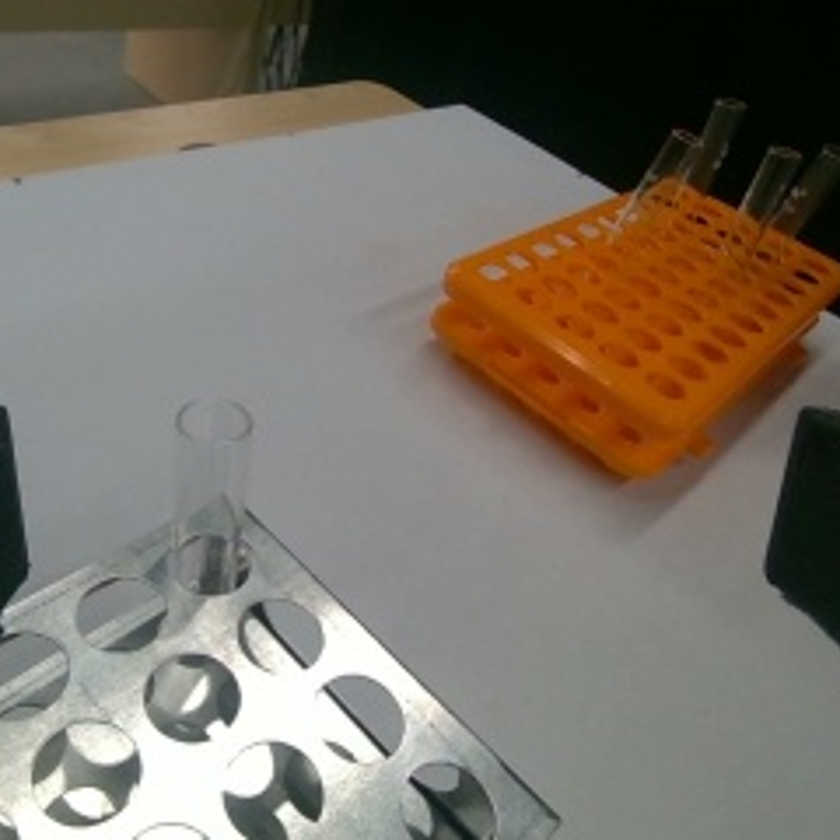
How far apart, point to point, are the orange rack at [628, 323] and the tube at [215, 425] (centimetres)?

25.2 centimetres

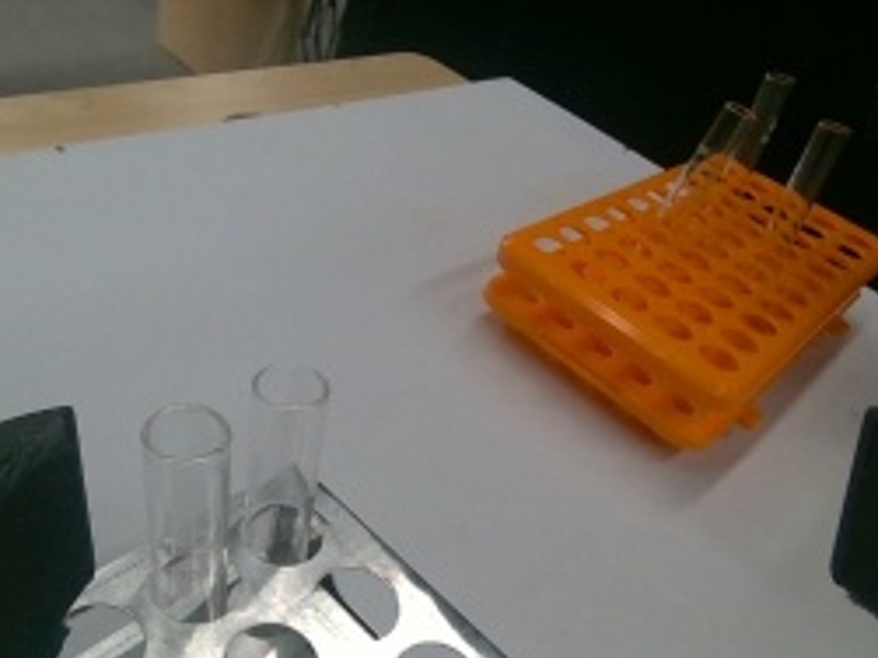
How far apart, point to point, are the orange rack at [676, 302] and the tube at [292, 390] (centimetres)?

24.4 centimetres

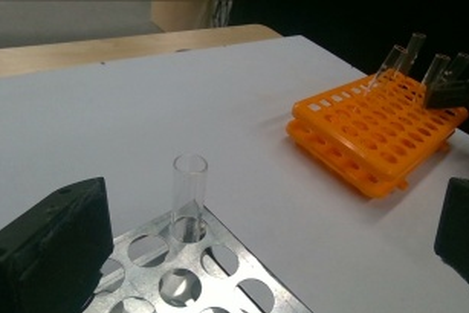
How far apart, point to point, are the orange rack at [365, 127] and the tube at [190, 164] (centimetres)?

25.5 centimetres

